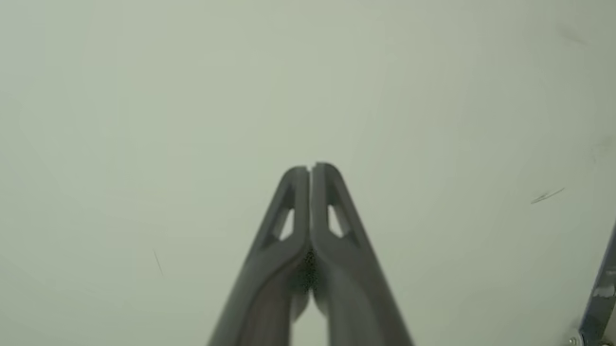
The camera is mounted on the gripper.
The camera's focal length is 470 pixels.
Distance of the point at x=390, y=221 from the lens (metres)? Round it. I'd say 0.81 m.
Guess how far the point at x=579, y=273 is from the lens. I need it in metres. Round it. Around 0.85 m.
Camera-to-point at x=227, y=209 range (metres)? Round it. Roughly 0.80 m from the viewpoint.
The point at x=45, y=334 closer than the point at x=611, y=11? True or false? False
